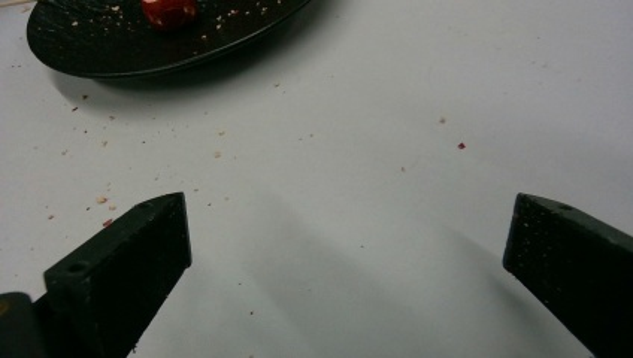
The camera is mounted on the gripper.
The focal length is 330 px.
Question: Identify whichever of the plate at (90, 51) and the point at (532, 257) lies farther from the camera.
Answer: the plate at (90, 51)

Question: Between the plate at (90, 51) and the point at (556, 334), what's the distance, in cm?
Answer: roughly 25.4 centimeters

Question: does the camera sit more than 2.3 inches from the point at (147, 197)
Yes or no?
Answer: yes

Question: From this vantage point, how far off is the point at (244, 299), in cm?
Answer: roughly 11.2 centimeters

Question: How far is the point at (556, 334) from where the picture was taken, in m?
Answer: roughly 0.092 meters

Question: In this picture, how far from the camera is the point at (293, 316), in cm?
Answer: roughly 10.6 centimeters

